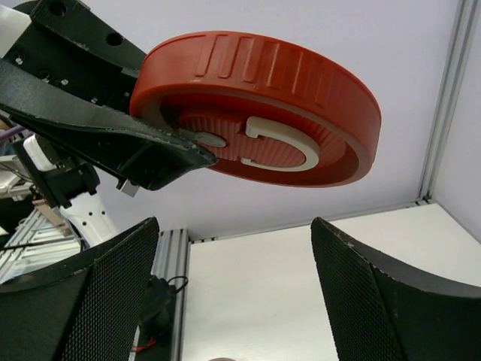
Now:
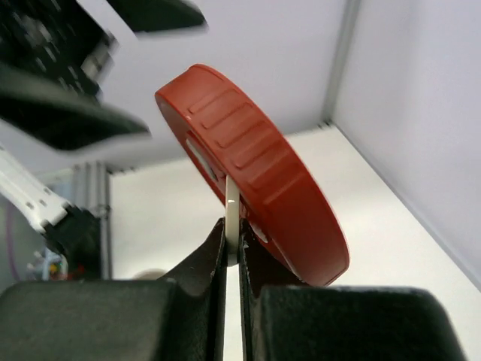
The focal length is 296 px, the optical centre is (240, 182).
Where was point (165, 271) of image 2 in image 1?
[238, 359]
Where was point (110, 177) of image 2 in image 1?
[191, 245]
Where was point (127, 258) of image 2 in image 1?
[199, 336]
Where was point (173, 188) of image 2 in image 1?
[253, 263]
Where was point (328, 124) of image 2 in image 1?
[427, 200]
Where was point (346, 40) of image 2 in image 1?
[446, 111]
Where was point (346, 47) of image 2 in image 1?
[448, 117]
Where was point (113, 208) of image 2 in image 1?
[191, 280]
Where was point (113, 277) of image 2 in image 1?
[182, 357]
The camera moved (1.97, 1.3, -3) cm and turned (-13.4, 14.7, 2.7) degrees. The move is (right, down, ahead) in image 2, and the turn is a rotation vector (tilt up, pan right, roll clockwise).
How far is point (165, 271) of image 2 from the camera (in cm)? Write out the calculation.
In image 1: (238, 359)
Lens distortion: small
With the camera's turn undone = (238, 359) rotated by (13.4, -14.7, -2.7) degrees = (170, 280)
Shift in y = 280 - 271 = 9 px, too small to triangulate
Depth by eye ~ 62.0 cm
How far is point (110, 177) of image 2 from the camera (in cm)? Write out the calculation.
In image 1: (191, 245)
Lens distortion: small
With the camera's turn undone = (191, 245) rotated by (13.4, -14.7, -2.7) degrees = (111, 181)
Shift in y = 181 - 177 = 4 px, too small to triangulate
Depth by eye ~ 81.4 cm
